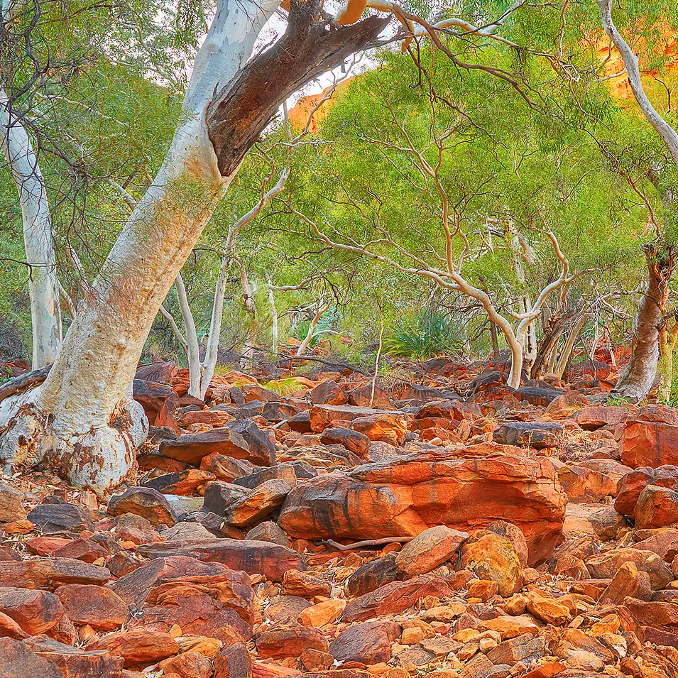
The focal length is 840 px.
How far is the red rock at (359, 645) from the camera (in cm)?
317.0
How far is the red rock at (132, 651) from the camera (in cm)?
293.2
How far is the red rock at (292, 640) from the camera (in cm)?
316.0
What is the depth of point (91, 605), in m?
3.283
